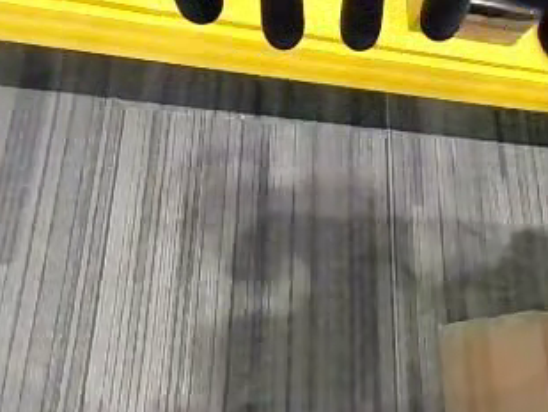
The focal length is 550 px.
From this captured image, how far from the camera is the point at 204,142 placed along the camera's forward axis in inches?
23.72

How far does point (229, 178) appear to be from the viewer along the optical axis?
0.598 m

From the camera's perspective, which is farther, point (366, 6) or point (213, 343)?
point (213, 343)

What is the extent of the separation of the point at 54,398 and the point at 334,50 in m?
0.394

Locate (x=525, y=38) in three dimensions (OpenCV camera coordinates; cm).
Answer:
(21.3, -14.2, 44.2)

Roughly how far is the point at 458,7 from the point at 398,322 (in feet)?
1.560

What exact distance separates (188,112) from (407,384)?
368 mm

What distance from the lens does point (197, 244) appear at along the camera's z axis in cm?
57.8

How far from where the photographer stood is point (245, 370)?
558 mm

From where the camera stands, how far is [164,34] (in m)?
0.410

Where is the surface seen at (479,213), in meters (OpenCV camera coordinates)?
(0.242, 0.010, 0.632)

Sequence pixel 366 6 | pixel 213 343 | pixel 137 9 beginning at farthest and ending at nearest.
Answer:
pixel 213 343
pixel 137 9
pixel 366 6

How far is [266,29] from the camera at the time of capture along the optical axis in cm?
17.5

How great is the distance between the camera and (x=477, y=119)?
66.3 centimetres

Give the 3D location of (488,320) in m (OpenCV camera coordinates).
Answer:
(0.202, 0.108, 0.511)

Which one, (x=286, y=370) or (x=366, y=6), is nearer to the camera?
(x=366, y=6)

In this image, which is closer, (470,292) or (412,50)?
(412,50)

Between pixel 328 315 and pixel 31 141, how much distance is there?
1.140 ft

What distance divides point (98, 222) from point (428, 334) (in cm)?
36.0

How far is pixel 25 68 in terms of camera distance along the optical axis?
59.0cm

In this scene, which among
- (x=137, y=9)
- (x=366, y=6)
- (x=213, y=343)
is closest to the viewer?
(x=366, y=6)

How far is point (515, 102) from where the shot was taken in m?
0.507

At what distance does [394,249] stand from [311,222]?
98 millimetres
